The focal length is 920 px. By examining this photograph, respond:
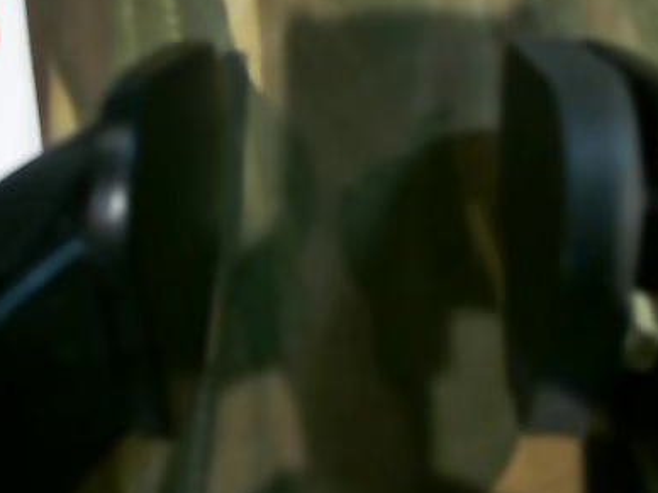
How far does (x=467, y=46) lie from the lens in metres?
0.122

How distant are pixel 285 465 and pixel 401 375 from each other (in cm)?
2.0

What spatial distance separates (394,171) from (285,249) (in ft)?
0.061

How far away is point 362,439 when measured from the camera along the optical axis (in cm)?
12.4

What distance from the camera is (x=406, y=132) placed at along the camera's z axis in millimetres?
124

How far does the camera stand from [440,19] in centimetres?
12.3

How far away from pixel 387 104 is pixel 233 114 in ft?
0.075

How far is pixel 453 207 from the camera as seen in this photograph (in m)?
0.121

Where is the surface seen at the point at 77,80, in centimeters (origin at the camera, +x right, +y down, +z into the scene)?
(-3.8, -2.5, 14.0)

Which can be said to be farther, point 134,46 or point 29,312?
point 134,46

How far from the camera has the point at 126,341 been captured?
0.093 metres

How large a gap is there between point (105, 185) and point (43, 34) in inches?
2.61

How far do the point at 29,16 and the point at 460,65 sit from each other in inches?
2.78

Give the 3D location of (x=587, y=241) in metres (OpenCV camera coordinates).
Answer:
(0.022, -0.001, 0.079)

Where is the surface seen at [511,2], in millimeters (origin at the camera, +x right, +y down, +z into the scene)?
(24, -33, 120)

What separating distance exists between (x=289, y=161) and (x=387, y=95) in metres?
0.017

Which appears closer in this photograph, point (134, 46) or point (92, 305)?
point (92, 305)

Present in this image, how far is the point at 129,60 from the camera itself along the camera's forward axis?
136mm

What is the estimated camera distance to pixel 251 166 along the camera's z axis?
0.131 m

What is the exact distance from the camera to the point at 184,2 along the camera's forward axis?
0.135 metres
